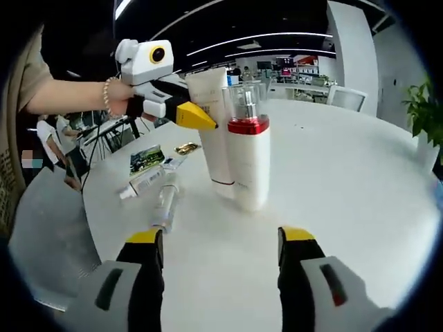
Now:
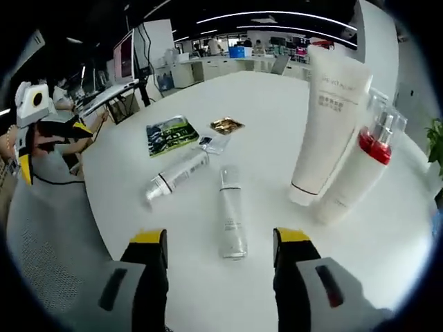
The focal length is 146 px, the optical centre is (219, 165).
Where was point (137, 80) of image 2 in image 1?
[126, 116]
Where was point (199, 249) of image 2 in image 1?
[144, 229]
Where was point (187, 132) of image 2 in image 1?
[157, 156]
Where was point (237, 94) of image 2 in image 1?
hidden
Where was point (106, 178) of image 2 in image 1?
[98, 191]
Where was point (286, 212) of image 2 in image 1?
[212, 204]
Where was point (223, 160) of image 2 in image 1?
[176, 173]
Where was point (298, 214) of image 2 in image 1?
[223, 205]
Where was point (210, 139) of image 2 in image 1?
[171, 159]
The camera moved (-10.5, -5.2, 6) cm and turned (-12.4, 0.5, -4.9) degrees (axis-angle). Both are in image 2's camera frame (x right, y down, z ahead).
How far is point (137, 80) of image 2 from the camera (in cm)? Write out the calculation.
Same point in image 1: (126, 116)
Lens distortion: too large to triangulate
Depth ≈ 45.3 cm
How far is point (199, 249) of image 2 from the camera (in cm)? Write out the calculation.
Same point in image 1: (144, 229)
Lens distortion: too large to triangulate
Depth ≈ 15.0 cm
